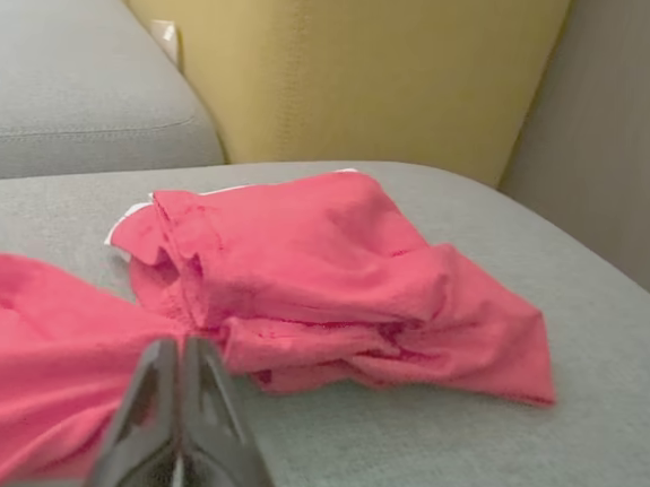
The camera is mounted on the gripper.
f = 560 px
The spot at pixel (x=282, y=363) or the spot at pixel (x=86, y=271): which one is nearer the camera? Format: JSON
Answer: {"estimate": "spot at pixel (x=282, y=363)"}
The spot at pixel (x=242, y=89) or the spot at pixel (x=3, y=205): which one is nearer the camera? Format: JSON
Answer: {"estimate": "spot at pixel (x=3, y=205)"}
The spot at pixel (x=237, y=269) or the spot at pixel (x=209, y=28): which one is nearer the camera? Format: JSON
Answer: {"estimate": "spot at pixel (x=237, y=269)"}
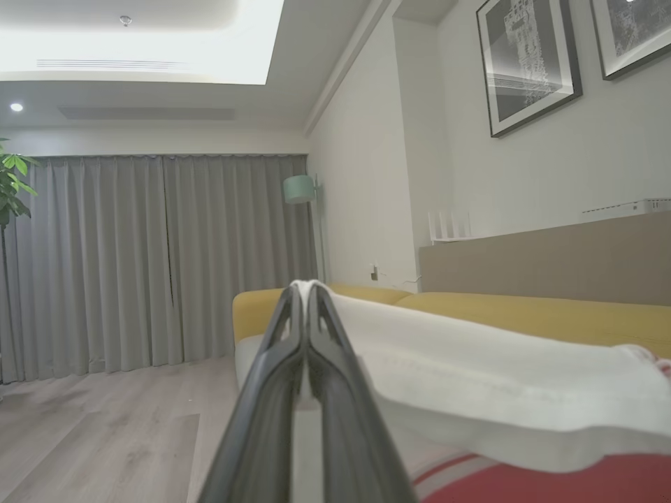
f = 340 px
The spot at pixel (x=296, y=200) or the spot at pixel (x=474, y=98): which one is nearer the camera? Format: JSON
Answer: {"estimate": "spot at pixel (x=474, y=98)"}
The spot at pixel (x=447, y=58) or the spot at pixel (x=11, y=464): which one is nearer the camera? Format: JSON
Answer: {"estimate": "spot at pixel (x=11, y=464)"}
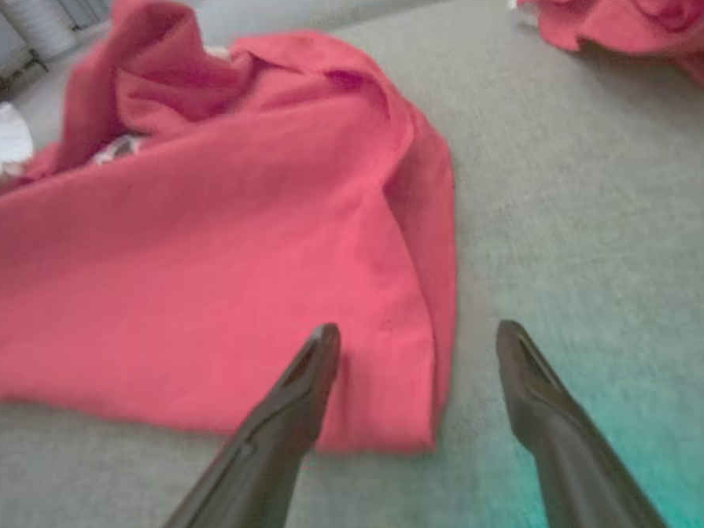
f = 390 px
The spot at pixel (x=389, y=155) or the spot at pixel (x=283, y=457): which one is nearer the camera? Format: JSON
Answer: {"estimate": "spot at pixel (x=283, y=457)"}
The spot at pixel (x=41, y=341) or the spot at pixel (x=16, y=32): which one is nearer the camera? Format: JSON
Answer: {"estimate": "spot at pixel (x=41, y=341)"}
